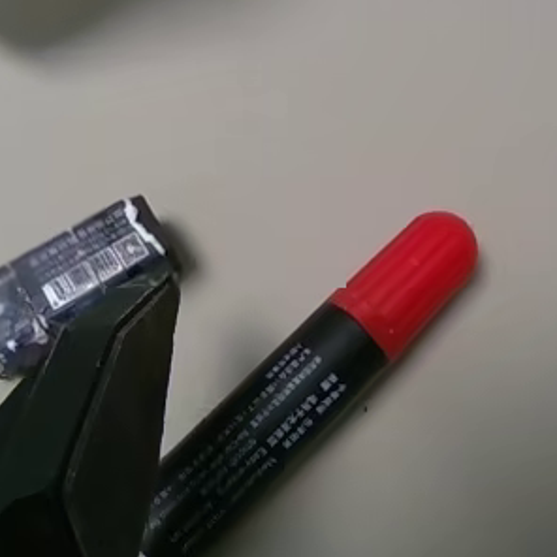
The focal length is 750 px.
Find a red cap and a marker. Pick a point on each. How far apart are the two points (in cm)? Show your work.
Red cap: at (394, 296), depth ≈ 14.5 cm
Marker: at (315, 379), depth ≈ 13.7 cm
Gap in the image plane ≈ 2.1 cm
Depth gap = 14.5 − 13.7 = 0.8 cm
Total distance = √(gap in the image plane² + depth gap²) = √(2.1² + 0.8²) = 2.2 cm
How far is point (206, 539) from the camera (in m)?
0.129
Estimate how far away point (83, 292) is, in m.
0.141
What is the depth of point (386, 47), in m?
0.173
